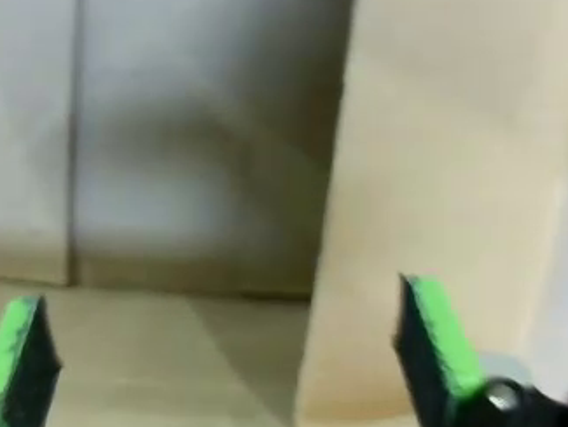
Checking: how far is the point at [284, 16] from the box at [217, 72], in inches? -> roughly 1.8 inches
Checking: how far is the point at [477, 329] from the point at [131, 128], in inches? -> roughly 8.0 inches
Checking: how far is the point at [530, 79] from the point at [25, 247], in inches? -> roughly 10.7 inches
Checking: how far is the point at [205, 235] from the point at [168, 284], in inches? -> roughly 1.4 inches
At what distance from the camera does the point at [25, 247] appear, in inches? -> I'd say 13.3 inches.
